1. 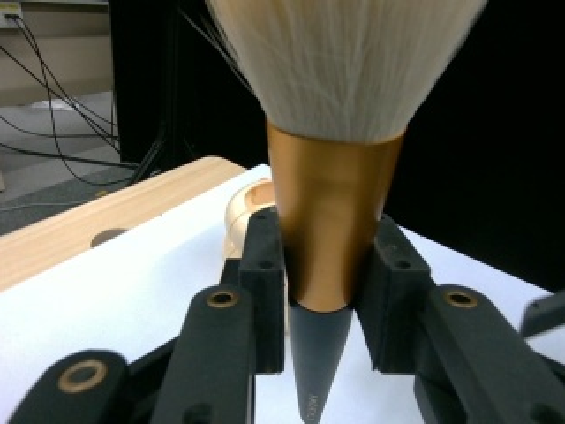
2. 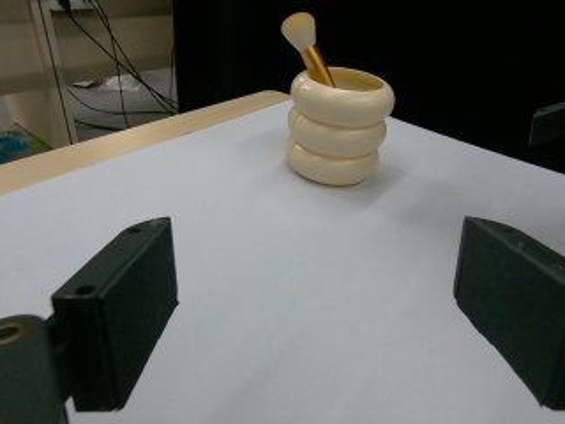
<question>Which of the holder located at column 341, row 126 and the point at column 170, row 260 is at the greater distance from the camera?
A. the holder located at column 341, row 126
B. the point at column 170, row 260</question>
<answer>A</answer>
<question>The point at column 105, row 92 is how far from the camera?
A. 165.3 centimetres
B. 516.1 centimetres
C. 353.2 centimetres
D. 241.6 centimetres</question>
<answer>D</answer>
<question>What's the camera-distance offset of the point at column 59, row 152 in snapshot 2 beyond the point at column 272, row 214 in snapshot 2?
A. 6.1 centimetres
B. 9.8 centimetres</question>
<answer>B</answer>
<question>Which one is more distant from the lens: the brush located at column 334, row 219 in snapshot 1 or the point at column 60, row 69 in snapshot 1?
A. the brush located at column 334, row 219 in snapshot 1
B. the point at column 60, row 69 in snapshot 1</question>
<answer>B</answer>
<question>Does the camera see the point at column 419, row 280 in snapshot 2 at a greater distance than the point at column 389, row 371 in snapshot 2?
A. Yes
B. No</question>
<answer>A</answer>
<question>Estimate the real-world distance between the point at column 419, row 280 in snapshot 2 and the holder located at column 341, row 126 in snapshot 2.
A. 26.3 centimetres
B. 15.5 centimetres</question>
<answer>B</answer>
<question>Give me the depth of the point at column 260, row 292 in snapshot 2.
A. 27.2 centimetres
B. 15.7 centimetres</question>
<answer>A</answer>
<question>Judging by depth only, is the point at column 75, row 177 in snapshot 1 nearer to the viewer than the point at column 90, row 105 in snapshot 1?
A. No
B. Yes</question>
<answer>B</answer>
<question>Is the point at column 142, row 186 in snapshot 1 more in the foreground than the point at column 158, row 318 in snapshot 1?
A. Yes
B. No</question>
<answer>B</answer>
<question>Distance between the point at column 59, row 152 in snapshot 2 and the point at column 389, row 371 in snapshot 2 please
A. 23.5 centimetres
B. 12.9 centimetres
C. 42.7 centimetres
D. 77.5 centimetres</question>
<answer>C</answer>
